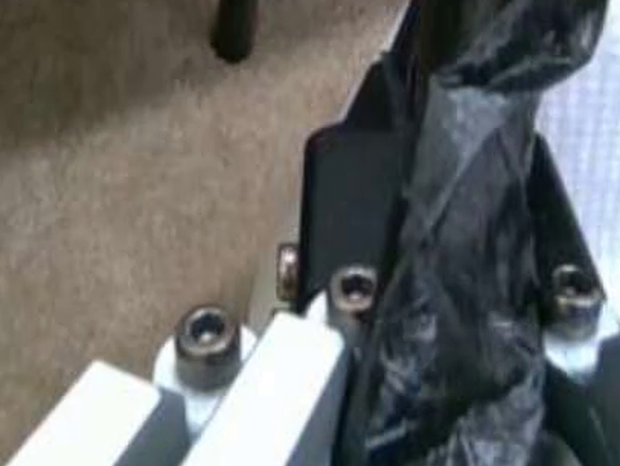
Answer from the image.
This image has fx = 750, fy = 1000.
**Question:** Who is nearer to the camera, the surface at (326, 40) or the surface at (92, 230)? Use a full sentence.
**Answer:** In the comparison between the surface at (326, 40) and the surface at (92, 230), the closer to the camera is the surface at (92, 230).

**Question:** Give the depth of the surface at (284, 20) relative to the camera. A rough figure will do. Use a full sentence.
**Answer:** The surface at (284, 20) lies at roughly 514 millimetres from the camera.

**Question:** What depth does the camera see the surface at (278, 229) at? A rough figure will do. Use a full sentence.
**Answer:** The distance between the lens and the surface at (278, 229) is 465 millimetres.

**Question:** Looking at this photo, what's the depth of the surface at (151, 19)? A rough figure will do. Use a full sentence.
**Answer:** Seen from the camera, the surface at (151, 19) lies at a depth of 489 millimetres.

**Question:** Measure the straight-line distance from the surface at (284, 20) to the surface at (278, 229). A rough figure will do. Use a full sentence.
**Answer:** Measured point to point, the surface at (284, 20) and the surface at (278, 229) are 120 millimetres apart.

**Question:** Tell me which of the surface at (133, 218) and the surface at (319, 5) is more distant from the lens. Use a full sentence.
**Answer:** Between the surface at (133, 218) and the surface at (319, 5), the one lying at greater depth is the surface at (319, 5).

